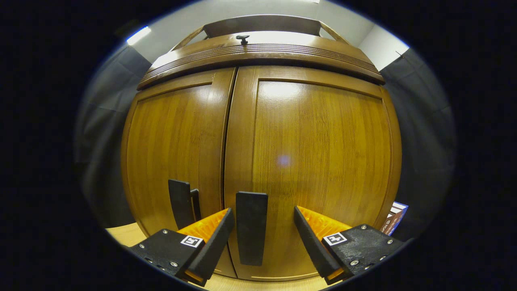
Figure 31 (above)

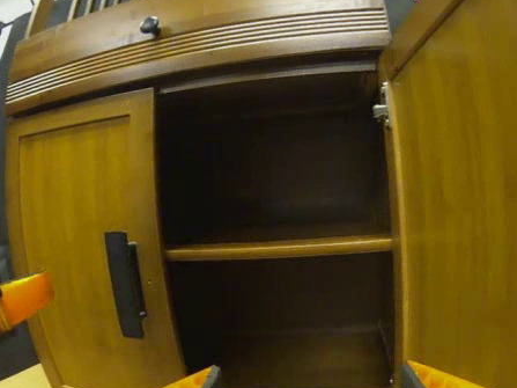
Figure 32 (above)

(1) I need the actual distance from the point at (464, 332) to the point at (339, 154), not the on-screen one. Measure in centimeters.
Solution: 58.0 cm
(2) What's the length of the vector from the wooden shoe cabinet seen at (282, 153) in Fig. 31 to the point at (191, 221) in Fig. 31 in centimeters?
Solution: 15.0 cm
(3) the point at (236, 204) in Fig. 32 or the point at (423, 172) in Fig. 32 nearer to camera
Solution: the point at (423, 172) in Fig. 32
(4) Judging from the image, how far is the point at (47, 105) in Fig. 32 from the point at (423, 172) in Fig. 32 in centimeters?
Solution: 51.8 cm
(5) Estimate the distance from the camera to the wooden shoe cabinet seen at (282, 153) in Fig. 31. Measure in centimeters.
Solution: 15.3 cm
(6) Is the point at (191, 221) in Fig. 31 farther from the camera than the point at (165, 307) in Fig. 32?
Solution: no
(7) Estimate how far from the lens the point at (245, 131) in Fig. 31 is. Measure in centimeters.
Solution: 15.8 cm
